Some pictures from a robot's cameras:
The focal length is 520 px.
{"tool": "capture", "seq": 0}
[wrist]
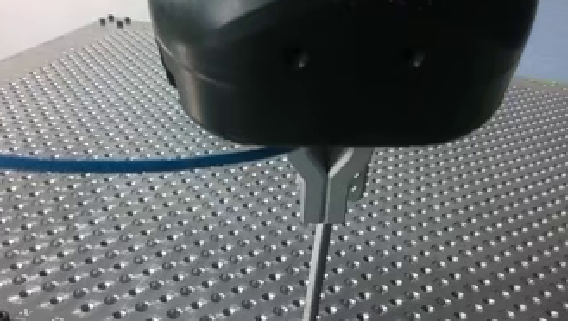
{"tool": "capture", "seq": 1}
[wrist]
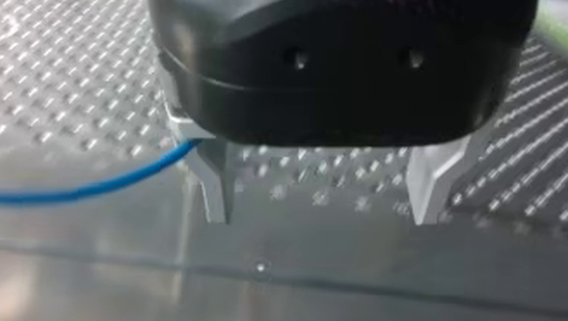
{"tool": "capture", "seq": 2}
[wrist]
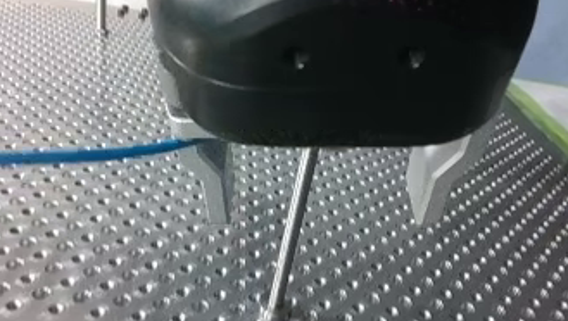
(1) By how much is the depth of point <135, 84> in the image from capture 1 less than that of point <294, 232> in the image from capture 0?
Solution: 8.7 centimeters
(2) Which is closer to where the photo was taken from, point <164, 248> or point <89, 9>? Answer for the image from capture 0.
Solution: point <164, 248>
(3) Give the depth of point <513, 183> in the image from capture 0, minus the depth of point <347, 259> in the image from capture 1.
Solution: 28.6 centimeters
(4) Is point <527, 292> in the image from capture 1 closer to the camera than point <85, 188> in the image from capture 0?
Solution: yes
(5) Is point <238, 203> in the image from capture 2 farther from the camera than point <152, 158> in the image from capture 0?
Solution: no
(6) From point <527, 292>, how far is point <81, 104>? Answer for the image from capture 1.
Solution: approximately 22.7 centimeters
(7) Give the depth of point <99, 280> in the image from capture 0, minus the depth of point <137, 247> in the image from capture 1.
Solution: 13.5 centimeters
